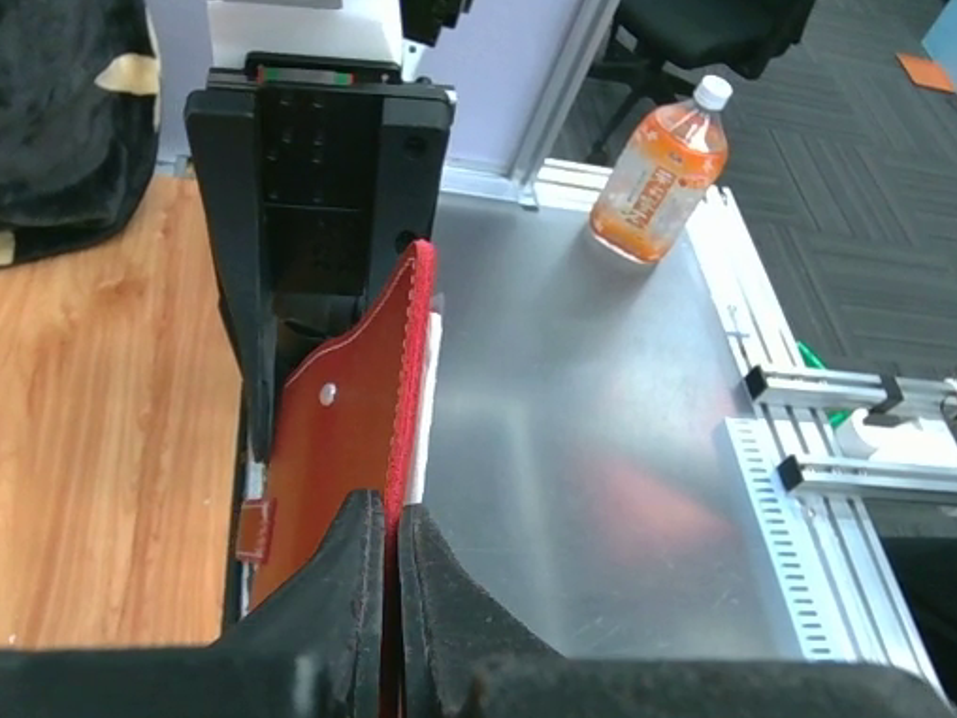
the orange bottle at (675,155) length estimate (cm):
19.9
the orange bottle at (675,155) width (cm):
9.2
farther from lens, the orange bottle at (675,155) or the thin red cover at (353,391):
orange bottle
